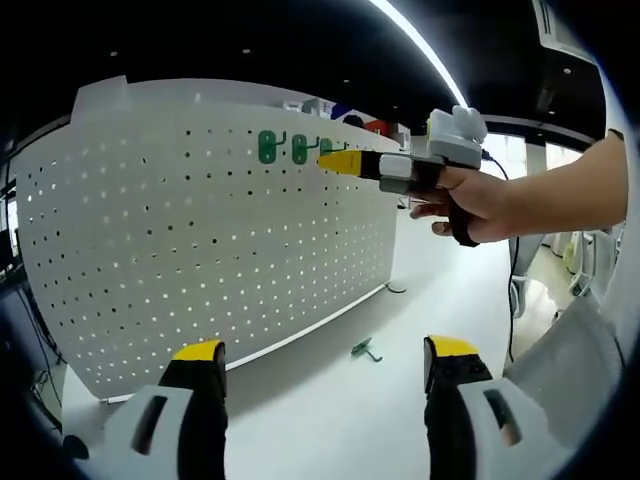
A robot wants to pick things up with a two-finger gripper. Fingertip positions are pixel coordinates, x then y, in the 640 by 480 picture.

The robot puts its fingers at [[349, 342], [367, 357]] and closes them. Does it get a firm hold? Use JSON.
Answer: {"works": true}

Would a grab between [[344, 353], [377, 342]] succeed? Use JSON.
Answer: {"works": true}

